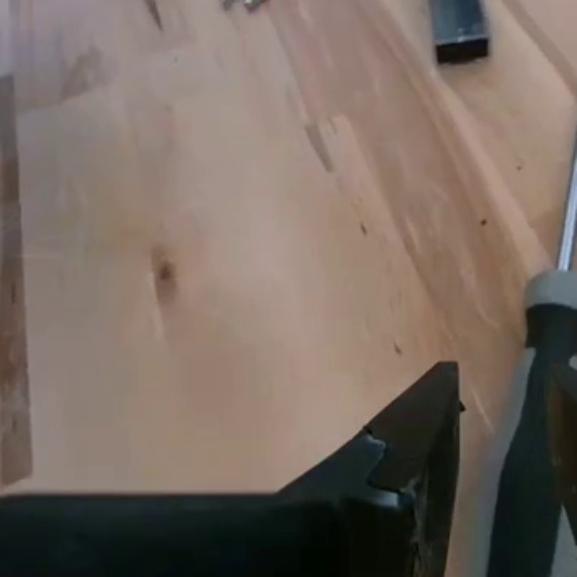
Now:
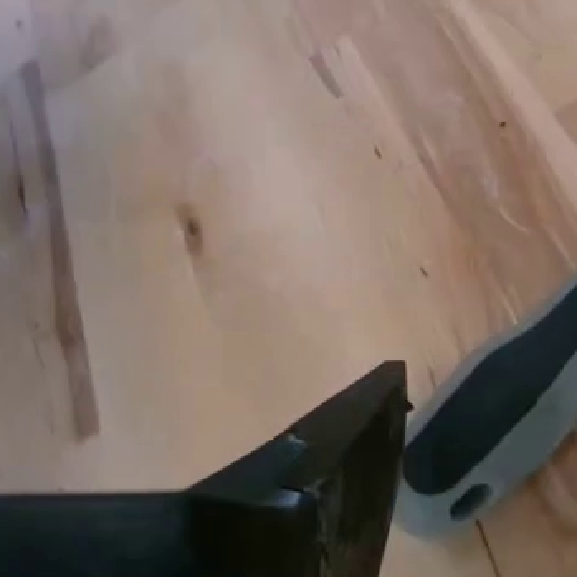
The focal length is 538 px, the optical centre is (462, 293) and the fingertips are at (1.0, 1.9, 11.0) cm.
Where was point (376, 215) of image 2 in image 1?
[355, 288]
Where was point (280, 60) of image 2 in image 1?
[274, 125]
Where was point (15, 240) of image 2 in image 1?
out of view
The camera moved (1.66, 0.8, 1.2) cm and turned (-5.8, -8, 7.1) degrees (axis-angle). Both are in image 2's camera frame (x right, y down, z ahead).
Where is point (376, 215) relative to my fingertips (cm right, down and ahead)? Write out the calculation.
In image 1: (355, 288)
Lens distortion: small
With the camera's turn undone = (355, 288) rotated by (5.8, 8, -7.1) degrees = (428, 242)
Disparity in x = 428 − 376 = 52 px
Pixels from centre = 428 − 462 = -34 px
Depth = (focal length × move right − pixels from centre × move ahead) ÷ disparity = (538 × 1.66 − (-34) × 1.2) ÷ 52 = (893.08 − (-40.8)) ÷ 52 = 933.88 ÷ 52 = 18.0 cm
Right of the camera = (x − centre x) × depth ÷ focal length = (376 − 462) × 18.0 ÷ 538 = -2.9 cm
Down from the camera = (y − centre y) × depth ÷ focal length = (215 − 293) × 18.0 ÷ 538 = -2.6 cm
From the fingertips = (right, down, depth) − fingertips = (-2.9, -2.6, 18.0) − (1.0, 1.9, 11.0) = (-3.9, -4.5, 7.0) cm
Between the fingers? no
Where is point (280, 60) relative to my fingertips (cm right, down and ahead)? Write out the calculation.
In image 1: (274, 125)
Lens distortion: small
With the camera's turn undone = (274, 125) rotated by (5.8, 8, -7.1) degrees = (328, 92)
Disparity in x = 328 − 280 = 48 px
Pixels from centre = 328 − 462 = -134 px
Depth = (focal length × move right − pixels from centre × move ahead) ÷ disparity = (538 × 1.66 − (-134) × 1.2) ÷ 48 = (893.08 − (-160.8)) ÷ 48 = 1053.88 ÷ 48 = 22.0 cm
Right of the camera = (x − centre x) × depth ÷ focal length = (280 − 462) × 22.0 ÷ 538 = -7.4 cm
Down from the camera = (y − centre y) × depth ÷ focal length = (60 − 293) × 22.0 ÷ 538 = -9.5 cm
From the fingertips = (right, down, depth) − fingertips = (-7.4, -9.5, 22.0) − (1.0, 1.9, 11.0) = (-8.4, -11.4, 11.0) cm
Between the fingers? no
